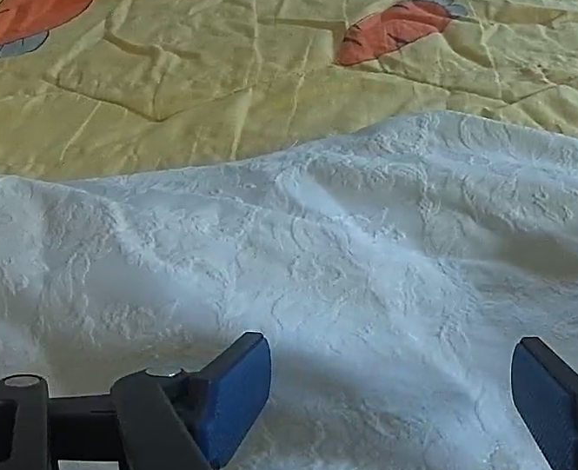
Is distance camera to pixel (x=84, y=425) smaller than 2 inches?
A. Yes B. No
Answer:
B
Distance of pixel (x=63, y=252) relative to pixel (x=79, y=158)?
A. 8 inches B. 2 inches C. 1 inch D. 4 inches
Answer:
D
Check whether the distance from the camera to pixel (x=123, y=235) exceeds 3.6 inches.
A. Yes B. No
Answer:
A
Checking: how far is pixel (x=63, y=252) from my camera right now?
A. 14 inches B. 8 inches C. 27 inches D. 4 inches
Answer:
B
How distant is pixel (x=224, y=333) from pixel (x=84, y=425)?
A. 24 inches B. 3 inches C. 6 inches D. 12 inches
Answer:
B
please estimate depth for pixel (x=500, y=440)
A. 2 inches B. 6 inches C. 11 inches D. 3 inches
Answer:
B
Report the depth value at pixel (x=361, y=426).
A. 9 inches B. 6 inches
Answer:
B
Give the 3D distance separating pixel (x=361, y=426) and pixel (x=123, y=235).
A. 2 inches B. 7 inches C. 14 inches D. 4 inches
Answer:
D
